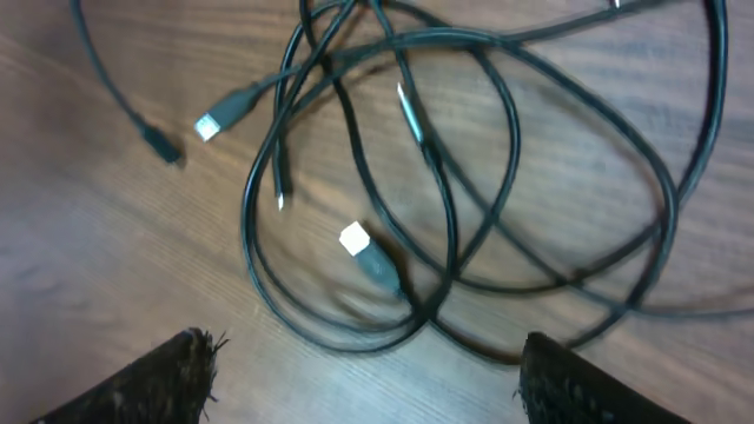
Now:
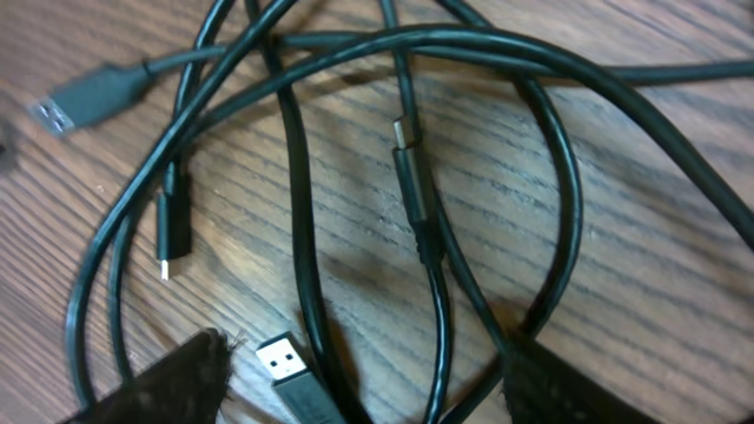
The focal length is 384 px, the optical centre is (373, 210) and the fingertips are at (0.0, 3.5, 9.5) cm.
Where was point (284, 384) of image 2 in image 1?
[359, 256]
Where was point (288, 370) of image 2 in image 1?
[362, 250]
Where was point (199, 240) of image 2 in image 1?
[297, 184]
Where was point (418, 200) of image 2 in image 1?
[419, 131]
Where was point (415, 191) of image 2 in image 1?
[416, 126]
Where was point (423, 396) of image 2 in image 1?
[445, 244]
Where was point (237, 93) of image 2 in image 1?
[309, 92]
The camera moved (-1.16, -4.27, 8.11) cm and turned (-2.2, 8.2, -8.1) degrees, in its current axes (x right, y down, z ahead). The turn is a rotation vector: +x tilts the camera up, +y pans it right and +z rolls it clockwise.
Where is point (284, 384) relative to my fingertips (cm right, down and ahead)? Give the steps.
Match in image 1: (359, 256)
Lens distortion: small
With the camera's turn undone = (359, 256) rotated by (2.2, -8.2, 8.1) degrees = (298, 235)
Parallax in y = 235 - 384 = -149 px
Pixels from centre = 235 - 210 = 25 px
Depth = (focal length × move down - pixels from centre × move ahead) / parallax = (384 × (-4.27) - 25 × 8.11) / (-149) = (-1639.68 - 202.75) / (-149) = -1842.43 / (-149) = 12.4 cm
Right of the camera = (x - centre x) × depth / focal length = (284 - 373) × 12.4 / 384 = -2.9 cm
Down from the camera = (y - centre y) × depth / focal length = (384 - 210) × 12.4 / 384 = 5.6 cm
Offset = (right, down, depth) - fingertips = (-2.9, 5.6, 12.4) - (0.0, 3.5, 9.5) = (-2.9, 2.1, 2.9) cm
Is that point where the fingertips would close? no
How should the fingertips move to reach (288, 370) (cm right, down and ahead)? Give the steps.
Match in image 1: (362, 250)
Lens distortion: small
With the camera's turn undone = (362, 250) rotated by (2.2, -8.2, 8.1) degrees = (302, 230)
Parallax in y = 230 - 370 = -140 px
Pixels from centre = 230 - 210 = 20 px
Depth = (focal length × move down - pixels from centre × move ahead) / parallax = (384 × (-4.27) - 20 × 8.11) / (-140) = (-1639.68 - 162.2) / (-140) = -1801.88 / (-140) = 12.9 cm
Right of the camera = (x - centre x) × depth / focal length = (288 - 373) × 12.9 / 384 = -2.9 cm
Down from the camera = (y - centre y) × depth / focal length = (370 - 210) × 12.9 / 384 = 5.4 cm
Offset = (right, down, depth) - fingertips = (-2.9, 5.4, 12.9) - (0.0, 3.5, 9.5) = (-2.9, 1.9, 3.4) cm
Is that point where the fingertips would close? no
